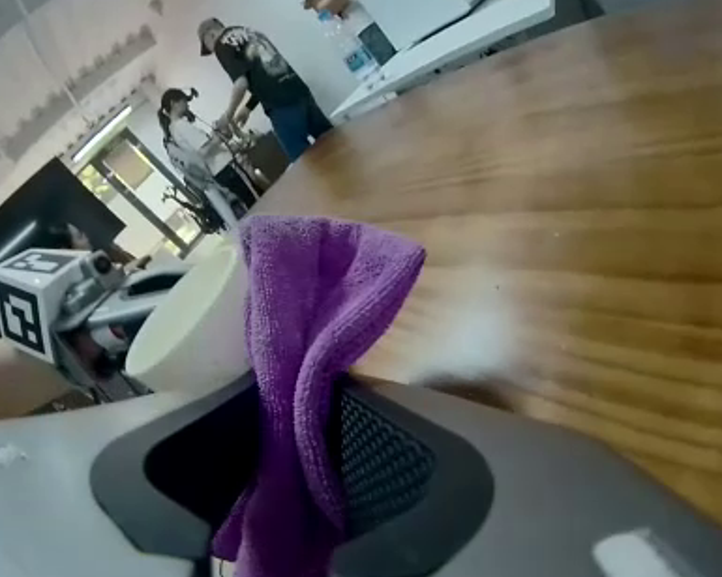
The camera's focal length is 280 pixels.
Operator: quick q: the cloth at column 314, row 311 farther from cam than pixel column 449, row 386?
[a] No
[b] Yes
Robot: [a]
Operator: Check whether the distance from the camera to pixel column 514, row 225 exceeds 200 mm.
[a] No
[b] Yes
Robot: [a]
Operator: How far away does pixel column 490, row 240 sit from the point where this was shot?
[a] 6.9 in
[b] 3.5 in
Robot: [a]
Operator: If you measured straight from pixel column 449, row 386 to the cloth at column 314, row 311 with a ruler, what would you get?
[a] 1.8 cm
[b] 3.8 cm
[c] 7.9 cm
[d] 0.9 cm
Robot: [c]
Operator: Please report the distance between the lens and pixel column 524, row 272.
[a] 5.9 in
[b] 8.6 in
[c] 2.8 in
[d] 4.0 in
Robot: [a]
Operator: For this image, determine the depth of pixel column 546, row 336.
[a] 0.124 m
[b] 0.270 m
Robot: [a]
